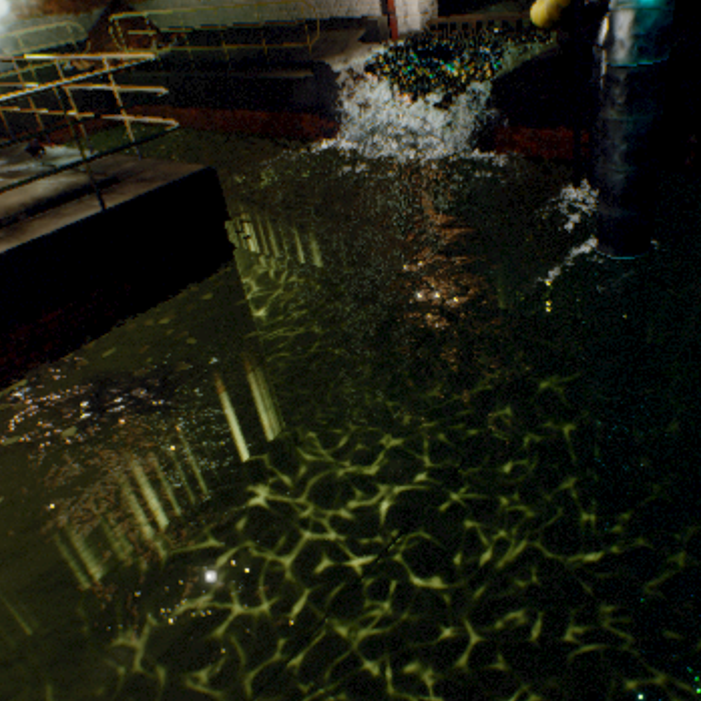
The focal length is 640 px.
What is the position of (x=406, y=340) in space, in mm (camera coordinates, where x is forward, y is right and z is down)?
(13167, 1202, -190)

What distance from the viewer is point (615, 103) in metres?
6.24

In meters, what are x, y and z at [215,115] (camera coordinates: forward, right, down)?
(15.30, -3.03, -5.40)

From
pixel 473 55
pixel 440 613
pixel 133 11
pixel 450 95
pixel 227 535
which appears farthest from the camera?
pixel 133 11

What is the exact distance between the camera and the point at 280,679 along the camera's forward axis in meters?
7.86

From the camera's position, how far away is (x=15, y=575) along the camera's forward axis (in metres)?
7.70

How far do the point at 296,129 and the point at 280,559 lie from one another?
8908 millimetres

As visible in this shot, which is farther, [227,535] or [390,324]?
[390,324]

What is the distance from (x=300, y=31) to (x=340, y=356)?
7.71 m

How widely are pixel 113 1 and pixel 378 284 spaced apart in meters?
12.1

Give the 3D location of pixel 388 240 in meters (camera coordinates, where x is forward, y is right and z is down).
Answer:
(13.61, 0.86, -2.31)

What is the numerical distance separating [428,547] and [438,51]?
1002 centimetres

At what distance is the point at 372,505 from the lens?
979 centimetres

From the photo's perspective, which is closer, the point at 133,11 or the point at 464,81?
the point at 464,81

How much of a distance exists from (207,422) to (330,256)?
6.86 m

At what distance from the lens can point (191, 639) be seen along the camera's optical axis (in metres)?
8.27

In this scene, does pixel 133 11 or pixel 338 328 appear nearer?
pixel 338 328

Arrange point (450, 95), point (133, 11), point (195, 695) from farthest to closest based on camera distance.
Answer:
point (133, 11), point (450, 95), point (195, 695)

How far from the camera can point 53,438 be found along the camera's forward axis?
7.65 metres

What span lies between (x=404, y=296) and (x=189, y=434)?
20.7 feet

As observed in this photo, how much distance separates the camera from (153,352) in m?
8.36

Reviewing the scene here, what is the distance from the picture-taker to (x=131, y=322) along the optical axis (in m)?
8.03

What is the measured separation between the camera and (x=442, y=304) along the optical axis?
521 inches
